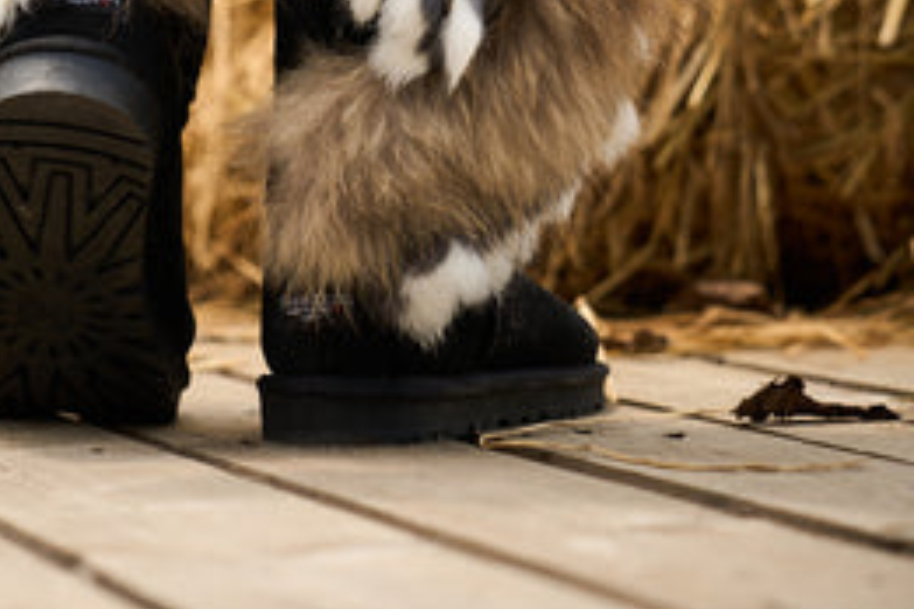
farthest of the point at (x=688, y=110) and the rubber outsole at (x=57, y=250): The point at (x=688, y=110).
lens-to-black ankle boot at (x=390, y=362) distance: 1.46m.
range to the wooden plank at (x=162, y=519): 1.27m.
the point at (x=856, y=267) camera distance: 1.98m.
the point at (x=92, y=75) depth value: 1.41m.
